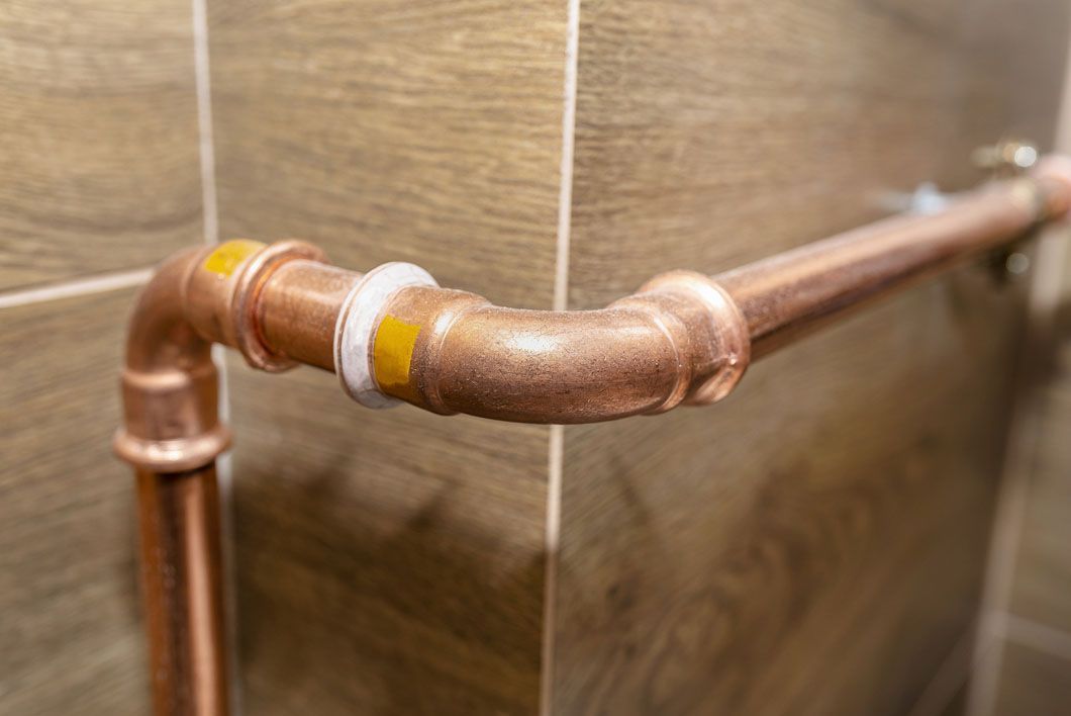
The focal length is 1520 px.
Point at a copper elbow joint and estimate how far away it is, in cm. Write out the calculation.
Location: (541, 351)
Endpoints: (338, 351), (747, 351)
Size in pixels = 747 - 338 = 409 px
Real size ≈ 8.6 cm
Distance = focal length × real size / size in pixels = 1520 × 8.6 / 409 = 32.0 cm
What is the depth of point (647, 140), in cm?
39.4
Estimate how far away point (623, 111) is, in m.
0.381
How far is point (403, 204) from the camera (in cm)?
40.2
